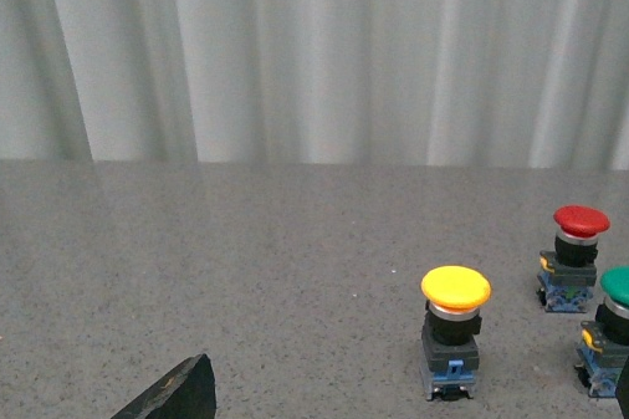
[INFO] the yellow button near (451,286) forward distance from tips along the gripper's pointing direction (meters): 0.153
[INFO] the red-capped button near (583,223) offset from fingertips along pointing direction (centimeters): 23.8
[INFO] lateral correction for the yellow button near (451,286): right
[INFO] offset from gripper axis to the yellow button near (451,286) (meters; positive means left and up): [-0.040, -0.079]
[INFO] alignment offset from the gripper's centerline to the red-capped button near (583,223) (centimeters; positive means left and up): [-14.7, -8.1]
